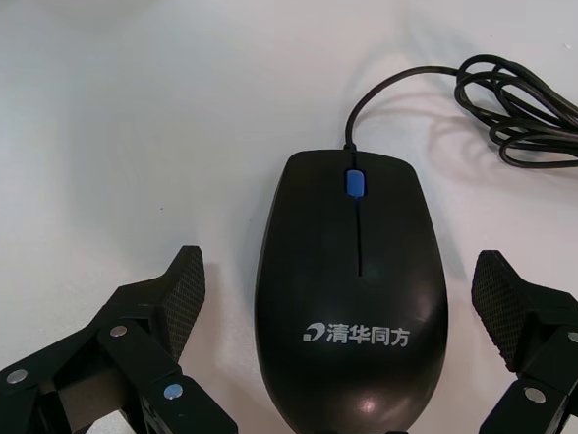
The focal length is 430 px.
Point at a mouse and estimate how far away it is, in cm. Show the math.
Position in the image: (352, 301)
Edges: (256, 295), (446, 286)
Apparent size = sqrt((446 - 256)^2 + (295 - 286)^2) = 190 px
Physical size: about 6.1 cm
Depth = focal length * physical size / apparent size = 430 * 6.1 / 190 = 13.8 cm
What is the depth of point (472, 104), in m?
0.204
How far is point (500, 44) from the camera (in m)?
0.243
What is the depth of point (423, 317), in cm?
12.8
